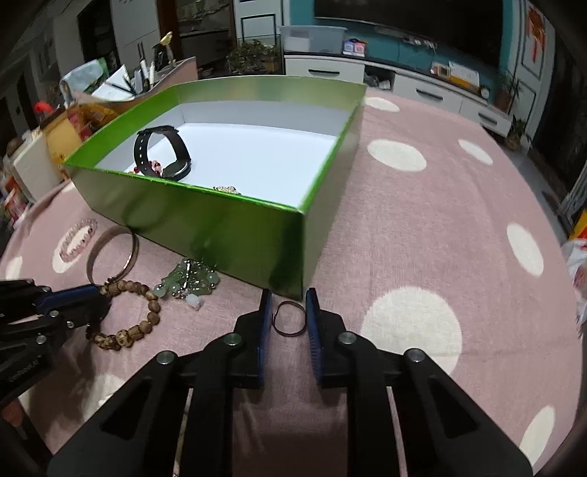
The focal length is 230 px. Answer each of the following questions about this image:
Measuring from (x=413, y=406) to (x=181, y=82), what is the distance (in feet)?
1.906

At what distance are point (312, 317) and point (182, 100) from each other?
1.132ft

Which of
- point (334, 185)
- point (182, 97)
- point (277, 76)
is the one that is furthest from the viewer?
point (182, 97)

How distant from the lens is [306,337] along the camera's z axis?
0.117 meters

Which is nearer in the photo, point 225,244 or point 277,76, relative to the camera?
point 225,244

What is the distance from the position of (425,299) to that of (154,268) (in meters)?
0.191

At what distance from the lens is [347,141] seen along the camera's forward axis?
12.2cm

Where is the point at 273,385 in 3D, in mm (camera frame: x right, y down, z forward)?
(-9, 77, 100)

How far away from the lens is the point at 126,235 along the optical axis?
0.166 meters

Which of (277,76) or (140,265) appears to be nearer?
(140,265)

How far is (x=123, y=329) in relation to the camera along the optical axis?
0.354ft

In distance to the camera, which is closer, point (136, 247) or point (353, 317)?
point (353, 317)

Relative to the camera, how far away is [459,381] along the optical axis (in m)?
0.087

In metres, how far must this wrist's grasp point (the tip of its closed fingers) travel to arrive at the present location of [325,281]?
0.025

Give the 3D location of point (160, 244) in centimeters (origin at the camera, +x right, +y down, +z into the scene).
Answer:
(-9.9, 0.5, 15.2)

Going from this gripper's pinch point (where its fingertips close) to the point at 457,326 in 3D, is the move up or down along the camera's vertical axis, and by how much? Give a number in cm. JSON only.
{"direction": "down", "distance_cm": 2.1}

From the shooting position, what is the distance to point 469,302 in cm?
11.9

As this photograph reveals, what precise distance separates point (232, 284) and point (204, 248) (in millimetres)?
31

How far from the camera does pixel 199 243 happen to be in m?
0.119

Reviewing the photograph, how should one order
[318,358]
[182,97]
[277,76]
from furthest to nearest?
1. [182,97]
2. [277,76]
3. [318,358]

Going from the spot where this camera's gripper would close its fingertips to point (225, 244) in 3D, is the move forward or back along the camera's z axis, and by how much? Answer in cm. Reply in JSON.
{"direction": "back", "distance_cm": 2.1}

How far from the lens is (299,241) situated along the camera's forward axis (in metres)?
0.083

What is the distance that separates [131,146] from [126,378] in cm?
27.2

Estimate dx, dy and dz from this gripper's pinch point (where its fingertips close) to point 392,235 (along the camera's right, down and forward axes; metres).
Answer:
(0.075, -0.038, 0.029)

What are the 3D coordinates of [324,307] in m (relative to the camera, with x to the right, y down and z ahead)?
(0.020, 0.040, 0.127)

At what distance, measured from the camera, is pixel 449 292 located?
0.413ft

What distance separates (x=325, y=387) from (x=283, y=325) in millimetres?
59
